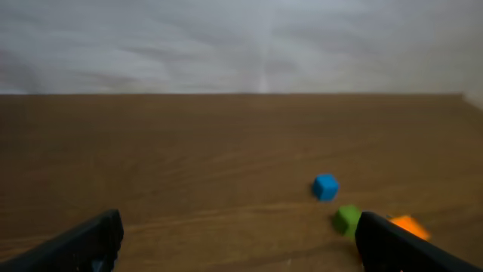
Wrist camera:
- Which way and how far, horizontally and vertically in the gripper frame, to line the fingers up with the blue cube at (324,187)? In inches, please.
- Right 4.8 in; down 5.9 in
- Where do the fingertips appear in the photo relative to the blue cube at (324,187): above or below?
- Below
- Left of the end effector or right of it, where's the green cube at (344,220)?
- Right
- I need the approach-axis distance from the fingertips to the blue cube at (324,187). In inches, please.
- Around 8.6 in
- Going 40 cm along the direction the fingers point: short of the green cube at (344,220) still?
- No
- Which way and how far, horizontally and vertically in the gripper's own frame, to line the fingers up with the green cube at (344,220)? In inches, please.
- Right 5.2 in; down 6.3 in
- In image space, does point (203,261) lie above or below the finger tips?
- Below
